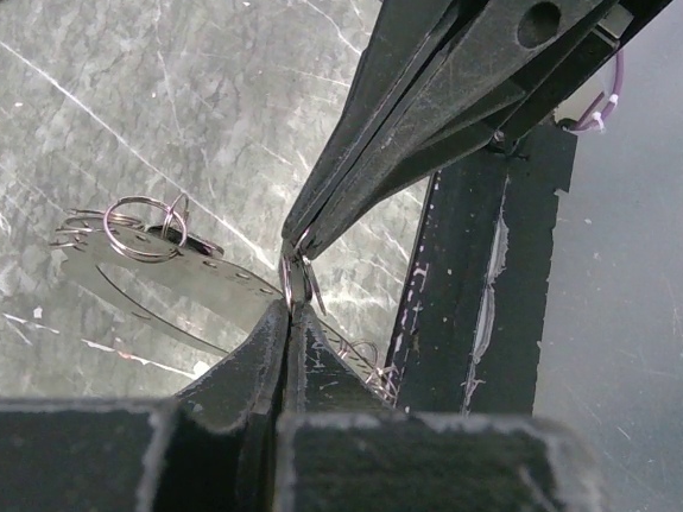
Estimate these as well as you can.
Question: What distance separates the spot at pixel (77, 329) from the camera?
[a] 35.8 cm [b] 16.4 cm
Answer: [a] 35.8 cm

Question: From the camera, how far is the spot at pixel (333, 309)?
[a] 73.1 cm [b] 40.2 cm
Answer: [b] 40.2 cm

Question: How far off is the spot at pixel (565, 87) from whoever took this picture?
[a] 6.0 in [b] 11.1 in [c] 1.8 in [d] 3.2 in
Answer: [a] 6.0 in

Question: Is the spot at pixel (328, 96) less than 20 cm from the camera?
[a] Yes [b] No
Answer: [b] No

